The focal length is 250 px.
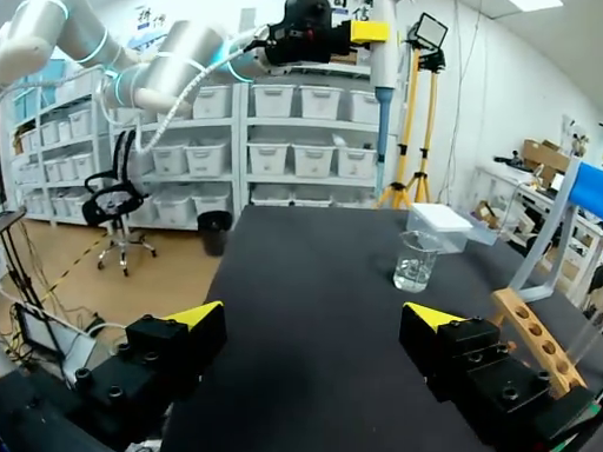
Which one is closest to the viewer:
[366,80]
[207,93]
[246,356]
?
[246,356]

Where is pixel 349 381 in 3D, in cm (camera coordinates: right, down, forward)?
(4.8, 16.6, 22.3)

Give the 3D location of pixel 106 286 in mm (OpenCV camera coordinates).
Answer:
(-1347, 426, 1285)

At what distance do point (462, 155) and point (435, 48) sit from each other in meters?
1.325

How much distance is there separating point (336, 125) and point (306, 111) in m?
0.230

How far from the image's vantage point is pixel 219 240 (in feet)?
5.561

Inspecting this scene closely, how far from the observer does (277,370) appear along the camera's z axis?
0.772 ft

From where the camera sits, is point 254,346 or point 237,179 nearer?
point 254,346

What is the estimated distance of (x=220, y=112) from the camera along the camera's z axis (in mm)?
1570

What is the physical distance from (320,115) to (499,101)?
2288 millimetres

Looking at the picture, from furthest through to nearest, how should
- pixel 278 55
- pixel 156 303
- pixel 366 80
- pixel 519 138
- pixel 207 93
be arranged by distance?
pixel 519 138 → pixel 366 80 → pixel 207 93 → pixel 156 303 → pixel 278 55

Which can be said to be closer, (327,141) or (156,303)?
(156,303)

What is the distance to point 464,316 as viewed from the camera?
0.971ft

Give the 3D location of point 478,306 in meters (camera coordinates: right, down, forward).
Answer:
(0.282, 0.133, 0.310)

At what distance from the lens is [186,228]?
6.262 feet

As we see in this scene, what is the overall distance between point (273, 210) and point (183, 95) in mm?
385

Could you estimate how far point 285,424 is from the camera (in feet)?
0.579

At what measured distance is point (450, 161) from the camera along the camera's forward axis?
2.220 meters

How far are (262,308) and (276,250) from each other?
0.155 metres

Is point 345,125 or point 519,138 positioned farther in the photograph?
point 519,138

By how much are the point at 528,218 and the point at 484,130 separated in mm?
1164

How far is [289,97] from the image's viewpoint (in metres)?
1.530

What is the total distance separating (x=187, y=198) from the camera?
1.841 m
